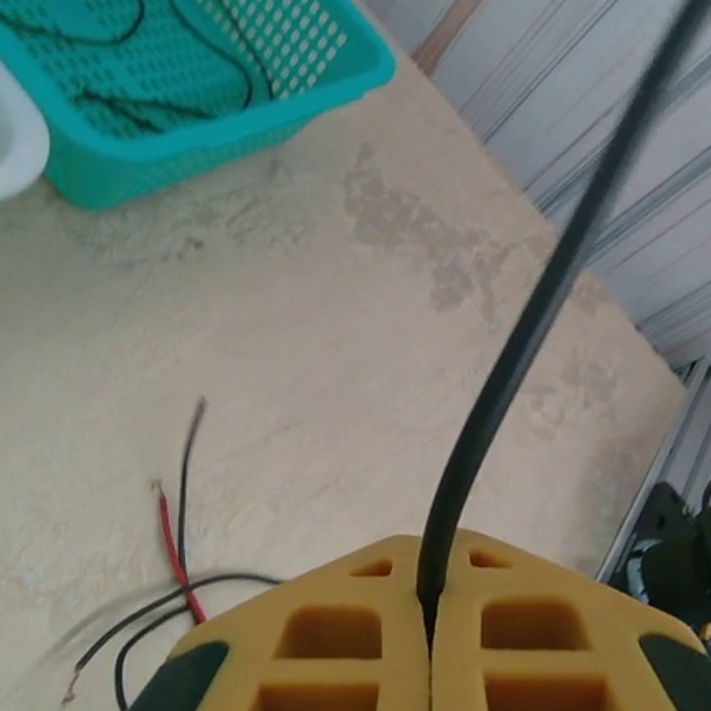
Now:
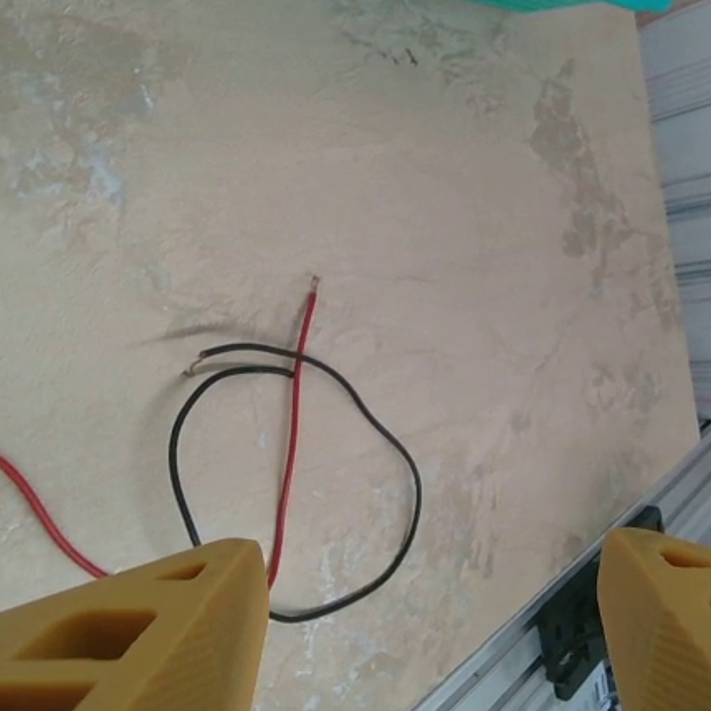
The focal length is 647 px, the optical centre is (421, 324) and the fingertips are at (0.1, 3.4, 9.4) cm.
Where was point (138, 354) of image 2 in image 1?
[29, 655]
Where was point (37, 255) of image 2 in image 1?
out of view
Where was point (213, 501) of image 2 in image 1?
out of view
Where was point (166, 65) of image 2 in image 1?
out of view
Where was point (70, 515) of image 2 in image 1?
out of view
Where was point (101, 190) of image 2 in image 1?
out of view
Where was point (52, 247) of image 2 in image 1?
out of view
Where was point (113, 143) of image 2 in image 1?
out of view
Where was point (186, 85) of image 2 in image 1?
out of view
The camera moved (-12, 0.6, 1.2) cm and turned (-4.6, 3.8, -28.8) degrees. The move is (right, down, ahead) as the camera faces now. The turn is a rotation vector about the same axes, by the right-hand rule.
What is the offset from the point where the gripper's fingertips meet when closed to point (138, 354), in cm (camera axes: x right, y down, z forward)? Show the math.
Same point in image 1: (29, 655)
Lens distortion: small
Corrected for the turn = (29, 655) rotated by (4.6, -3.8, 28.8) degrees = (-124, 366)
Disparity in x = -124 − 138 = -262 px
Pixels from centre = -124 − 421 = -545 px
Depth = (focal length × move right − pixels from centre × move ahead) / disparity = (647 × (-12) − (-545) × 1.2) / (-262) = (-7764 − (-654)) / (-262) = -7110 / (-262) = 27.1 cm
Right of the camera ≈ -12.0 cm
Down from the camera ≈ 1.3 cm
From the fingertips = (right, down, depth) − fingertips = (-12.0, 1.3, 27.1) − (0.1, 3.4, 9.4) = (-12.1, -2.1, 17.7) cm
Is that point where the fingertips would close? no
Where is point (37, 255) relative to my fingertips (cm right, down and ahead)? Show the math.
Same point in image 1: out of view, so can't triangulate
Depth ≈ 24.1 cm
Right of the camera ≈ -14.5 cm
Down from the camera ≈ -2.6 cm
From the fingertips = (right, down, depth) − fingertips = (-14.5, -2.6, 24.1) − (0.1, 3.4, 9.4) = (-14.6, -6.0, 14.7) cm
Is that point where the fingertips would close? no
